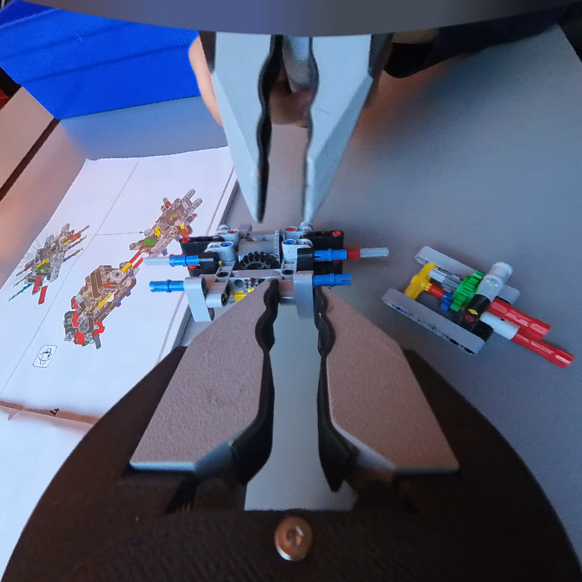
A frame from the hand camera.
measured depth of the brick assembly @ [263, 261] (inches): 6.4
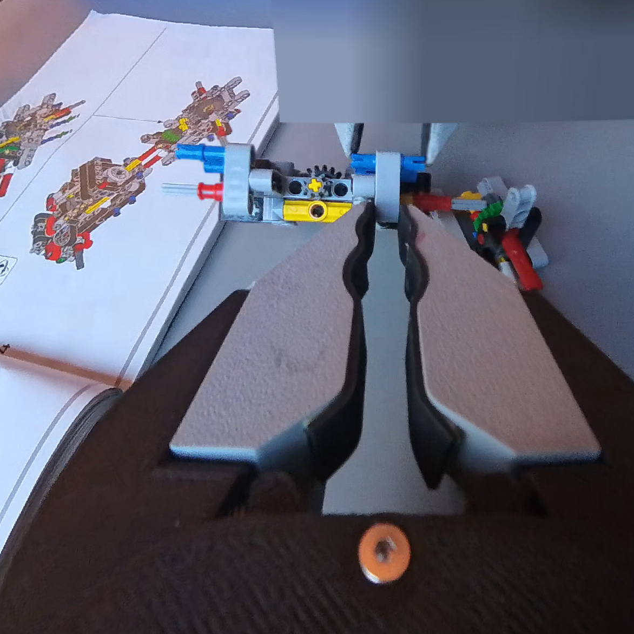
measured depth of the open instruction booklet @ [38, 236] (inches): 10.1
